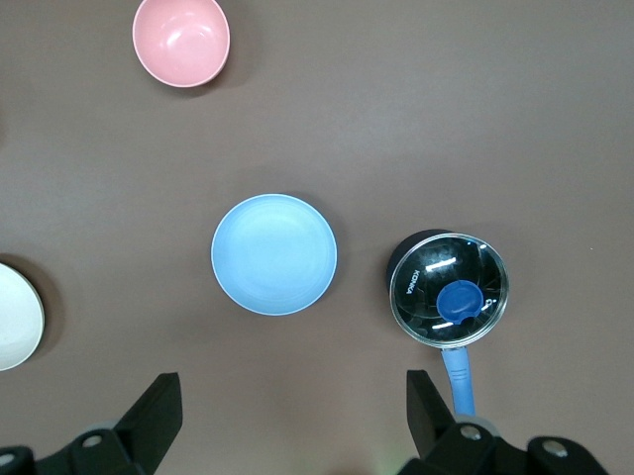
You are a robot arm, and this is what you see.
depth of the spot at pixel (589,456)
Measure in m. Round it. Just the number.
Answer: 0.09
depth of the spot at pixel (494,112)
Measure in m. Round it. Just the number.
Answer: 0.59
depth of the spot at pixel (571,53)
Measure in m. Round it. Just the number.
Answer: 0.57
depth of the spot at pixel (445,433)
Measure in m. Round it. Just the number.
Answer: 0.11
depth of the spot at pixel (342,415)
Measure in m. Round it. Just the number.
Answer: 0.69
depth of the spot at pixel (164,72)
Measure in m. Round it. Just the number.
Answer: 0.57
